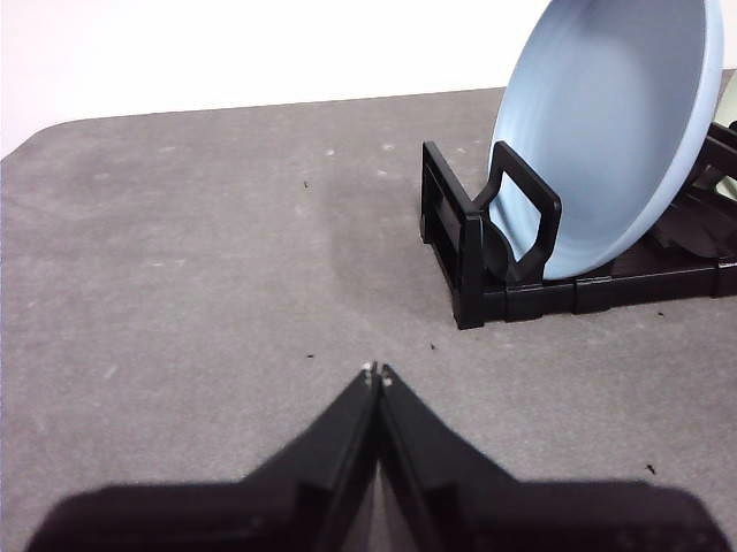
I'd like to know the distance between the spot at pixel (x=122, y=286) and the spot at pixel (x=152, y=443). (Unit: centimetres) Answer in JSON.
Answer:
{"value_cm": 15.0}
I'd like to know the distance between the spot at pixel (x=21, y=191) and the spot at pixel (x=592, y=346). (Unit: centimetres) Answer in JSON.
Answer:
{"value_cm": 52.6}
I'd like to know the distance between the spot at pixel (x=190, y=314) and the spot at pixel (x=116, y=345). (Unit: centimetres) Answer in JSON.
Answer:
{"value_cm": 4.6}
Give me the depth of the spot at pixel (x=21, y=191). (Unit: centimetres) Answer in JSON.
Answer:
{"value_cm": 50.8}
The spot at pixel (x=116, y=345) or the spot at pixel (x=122, y=286), farther from camera? Answer in JSON.
Answer:
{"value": "spot at pixel (x=122, y=286)"}
